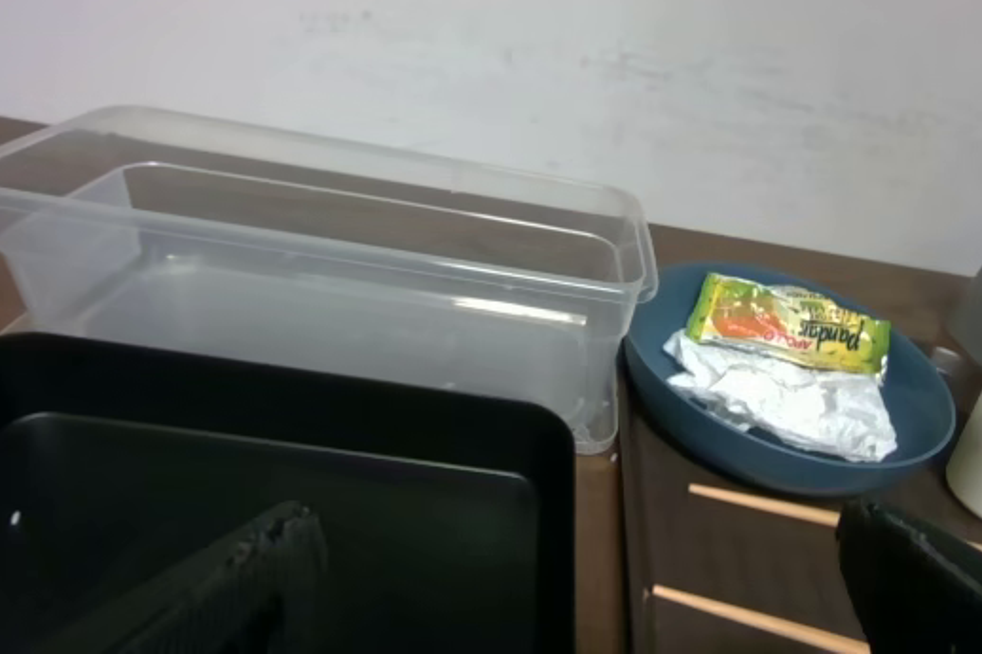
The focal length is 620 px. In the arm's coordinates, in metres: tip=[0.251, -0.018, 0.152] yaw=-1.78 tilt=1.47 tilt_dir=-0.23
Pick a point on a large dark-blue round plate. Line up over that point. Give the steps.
Large dark-blue round plate: pixel (751, 455)
Where the gripper would land: below the picture
Error right in the picture ≈ 0.119 m
Error up in the picture ≈ 0.163 m
Picture right, in the arm's axes = (cos(yaw), sin(yaw)) = (cos(-1.78), sin(-1.78)) = (-0.208, -0.978)
Picture up, in the arm's axes = (-sin(yaw), cos(yaw)) = (0.978, -0.208)
Move = error right × picture right + error up × picture up = 0.119 × (-0.208, -0.978) + 0.163 × (0.978, -0.208) = (0.135, -0.150) m
Target = tip + move = (0.251, -0.018) + (0.135, -0.150) = (0.386, -0.168) m
Distance to move = √(0.135² + (-0.150)²) = 0.202 m
Lined up before moving (within 0.02 m)? 0.202 ≥ 0.02, so no
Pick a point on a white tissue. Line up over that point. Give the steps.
White tissue: pixel (814, 406)
Where the gripper would land: below the picture
Error right in the picture ≈ 0.176 m
Error up in the picture ≈ 0.224 m
Picture right, in the arm's axes = (cos(yaw), sin(yaw)) = (cos(-1.78), sin(-1.78)) = (-0.208, -0.978)
Picture up, in the arm's axes = (-sin(yaw), cos(yaw)) = (0.978, -0.208)
Move = error right × picture right + error up × picture up = 0.176 × (-0.208, -0.978) + 0.224 × (0.978, -0.208) = (0.182, -0.219) m
Target = tip + move = (0.251, -0.018) + (0.182, -0.219) = (0.433, -0.237) m
Distance to move = √(0.182² + (-0.219)²) = 0.285 m
Lined up before moving (within 0.02 m)? 0.285 ≥ 0.02, so no
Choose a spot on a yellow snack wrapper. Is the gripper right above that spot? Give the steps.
Yellow snack wrapper: pixel (781, 321)
Where the gripper would land: below the picture
Error right in the picture ≈ 0.177 m
Error up in the picture ≈ 0.307 m
Picture right, in the arm's axes = (cos(yaw), sin(yaw)) = (cos(-1.78), sin(-1.78)) = (-0.208, -0.978)
Picture up, in the arm's axes = (-sin(yaw), cos(yaw)) = (0.978, -0.208)
Move = error right × picture right + error up × picture up = 0.177 × (-0.208, -0.978) + 0.307 × (0.978, -0.208) = (0.263, -0.237) m
Target = tip + move = (0.251, -0.018) + (0.263, -0.237) = (0.514, -0.255) m
Distance to move = √(0.263² + (-0.237)²) = 0.354 m
Lined up (within 0.02 m)? 0.354 ≥ 0.02, so no
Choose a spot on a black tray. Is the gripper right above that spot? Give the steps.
Black tray: pixel (141, 446)
Where the gripper would land: below the picture
Error right in the picture ≈ -0.175 m
Error up in the picture ≈ 0.149 m
Picture right, in the arm's axes = (cos(yaw), sin(yaw)) = (cos(-1.78), sin(-1.78)) = (-0.208, -0.978)
Picture up, in the arm's axes = (-sin(yaw), cos(yaw)) = (0.978, -0.208)
Move = error right × picture right + error up × picture up = -0.175 × (-0.208, -0.978) + 0.149 × (0.978, -0.208) = (0.182, 0.140) m
Target = tip + move = (0.251, -0.018) + (0.182, 0.140) = (0.433, 0.122) m
Distance to move = √(0.182² + 0.140²) = 0.230 m
Lined up (within 0.02 m)? 0.230 ≥ 0.02, so no
